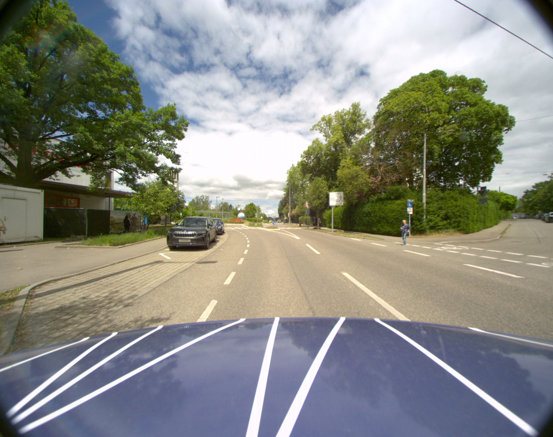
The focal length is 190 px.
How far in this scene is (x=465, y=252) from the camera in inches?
384

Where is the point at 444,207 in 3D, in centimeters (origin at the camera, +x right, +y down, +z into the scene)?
(1375, -111, 1597)

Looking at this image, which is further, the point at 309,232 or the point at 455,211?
the point at 309,232

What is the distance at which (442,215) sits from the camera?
51.0ft

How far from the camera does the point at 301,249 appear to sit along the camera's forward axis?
32.5 ft

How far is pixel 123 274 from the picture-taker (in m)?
5.83

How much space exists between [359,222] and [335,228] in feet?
28.4

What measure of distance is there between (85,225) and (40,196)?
282cm

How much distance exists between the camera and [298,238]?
1524cm

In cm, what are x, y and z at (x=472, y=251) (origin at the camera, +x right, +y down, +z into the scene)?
(998, 156, 995)

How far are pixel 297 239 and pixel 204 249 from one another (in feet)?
23.5

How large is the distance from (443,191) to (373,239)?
1151 cm

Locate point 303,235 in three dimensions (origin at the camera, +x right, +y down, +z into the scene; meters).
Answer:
(2.37, 1.37, 17.84)

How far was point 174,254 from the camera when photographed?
9020mm

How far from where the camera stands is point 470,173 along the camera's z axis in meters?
17.3

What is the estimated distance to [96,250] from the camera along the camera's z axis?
8971mm

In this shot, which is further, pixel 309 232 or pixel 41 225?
pixel 309 232

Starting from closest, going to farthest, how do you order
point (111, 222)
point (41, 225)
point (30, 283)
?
point (30, 283) → point (41, 225) → point (111, 222)

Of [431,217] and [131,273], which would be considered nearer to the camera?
[131,273]

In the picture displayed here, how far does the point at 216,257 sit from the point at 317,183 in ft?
70.3

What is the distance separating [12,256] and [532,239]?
28.6 m

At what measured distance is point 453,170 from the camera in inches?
755

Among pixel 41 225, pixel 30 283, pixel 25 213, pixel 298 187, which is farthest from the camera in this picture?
pixel 298 187
